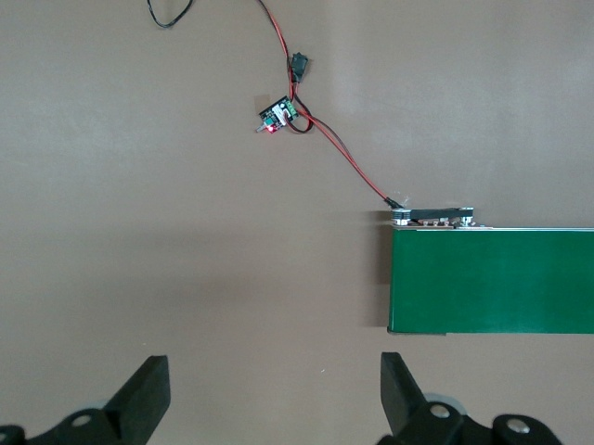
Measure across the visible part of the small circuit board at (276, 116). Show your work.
Real span: about 5.8 cm
Endpoints: (260, 127), (293, 106)
Span in pixels = sqrt((293 - 260)^2 + (127 - 106)^2) = 39 px
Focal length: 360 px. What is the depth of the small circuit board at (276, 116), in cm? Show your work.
Distance = focal length * real span / span in pixels = 360 * 5.8 / 39 = 53.5 cm
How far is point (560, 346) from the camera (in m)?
0.575
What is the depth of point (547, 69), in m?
0.513
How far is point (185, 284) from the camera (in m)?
0.585
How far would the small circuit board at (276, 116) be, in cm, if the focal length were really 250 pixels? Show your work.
Distance = focal length * real span / span in pixels = 250 * 5.8 / 39 = 37.2 cm
